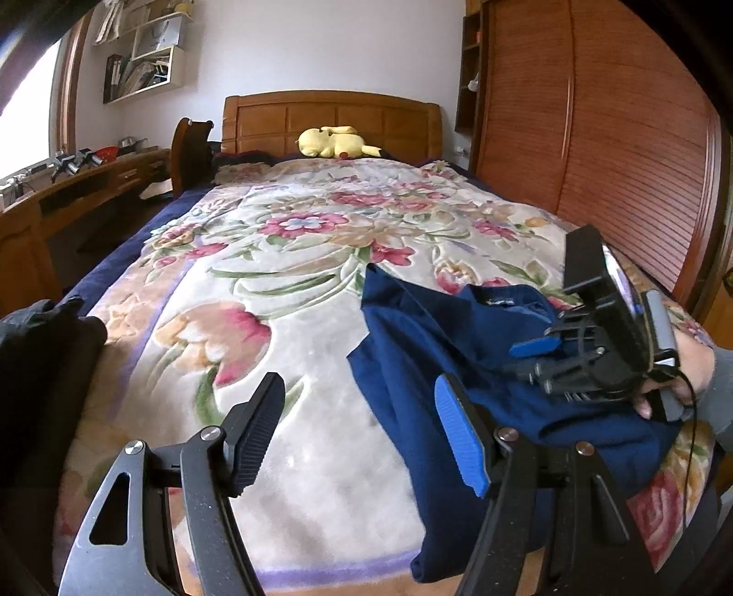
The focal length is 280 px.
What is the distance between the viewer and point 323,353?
0.910 feet

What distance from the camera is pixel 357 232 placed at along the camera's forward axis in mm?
578

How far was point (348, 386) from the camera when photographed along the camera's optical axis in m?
0.24

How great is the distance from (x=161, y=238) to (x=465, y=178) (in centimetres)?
147.4

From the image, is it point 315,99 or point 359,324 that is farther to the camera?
point 315,99

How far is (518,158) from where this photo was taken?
43.89 inches

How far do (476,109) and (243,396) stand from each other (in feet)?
6.09

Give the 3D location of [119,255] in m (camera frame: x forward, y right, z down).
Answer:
(0.440, -0.516, -0.115)

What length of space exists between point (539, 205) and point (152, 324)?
1.41 meters

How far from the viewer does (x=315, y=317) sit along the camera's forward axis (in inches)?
12.88

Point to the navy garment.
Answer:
(430, 348)

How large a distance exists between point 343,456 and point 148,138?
207.5 centimetres

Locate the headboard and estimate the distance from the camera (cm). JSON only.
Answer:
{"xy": [330, 115], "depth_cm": 144.1}

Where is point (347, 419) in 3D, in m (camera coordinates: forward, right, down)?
(0.214, -0.009, 0.089)

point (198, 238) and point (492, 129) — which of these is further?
point (492, 129)

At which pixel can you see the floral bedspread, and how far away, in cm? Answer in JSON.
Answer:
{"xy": [284, 348], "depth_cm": 27.9}

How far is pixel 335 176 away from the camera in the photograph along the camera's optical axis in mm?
1215

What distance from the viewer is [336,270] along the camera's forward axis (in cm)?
43.9

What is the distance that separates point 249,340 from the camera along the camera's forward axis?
28.6 cm

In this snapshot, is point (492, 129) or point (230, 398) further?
point (492, 129)
